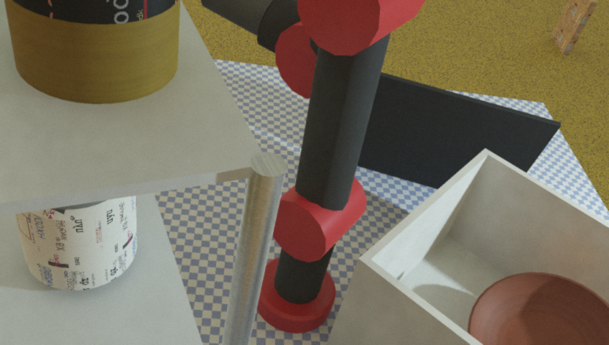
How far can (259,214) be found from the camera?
0.854 ft

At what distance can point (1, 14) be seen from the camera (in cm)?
30.0

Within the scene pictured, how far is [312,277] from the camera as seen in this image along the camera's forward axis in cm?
68.5

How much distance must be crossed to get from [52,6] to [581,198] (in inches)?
39.94

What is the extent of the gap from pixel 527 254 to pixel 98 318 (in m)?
0.61

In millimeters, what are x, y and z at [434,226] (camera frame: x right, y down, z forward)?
(175, 72, 778)

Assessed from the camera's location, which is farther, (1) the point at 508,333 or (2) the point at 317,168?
(1) the point at 508,333

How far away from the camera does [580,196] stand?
1043 millimetres

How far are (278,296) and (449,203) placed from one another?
0.26 m

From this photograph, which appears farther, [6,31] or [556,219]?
[556,219]

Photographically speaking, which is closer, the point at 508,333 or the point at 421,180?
the point at 508,333

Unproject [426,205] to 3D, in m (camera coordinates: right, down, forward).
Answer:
(0.147, 0.039, 0.691)

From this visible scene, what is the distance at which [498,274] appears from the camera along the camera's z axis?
859mm

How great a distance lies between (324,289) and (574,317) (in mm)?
305

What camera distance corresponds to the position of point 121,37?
242 millimetres

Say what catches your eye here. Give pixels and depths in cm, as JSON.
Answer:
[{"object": "laptop", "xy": [444, 132], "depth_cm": 87.8}]

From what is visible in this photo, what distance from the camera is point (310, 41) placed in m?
0.56

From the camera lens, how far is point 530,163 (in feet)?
2.89
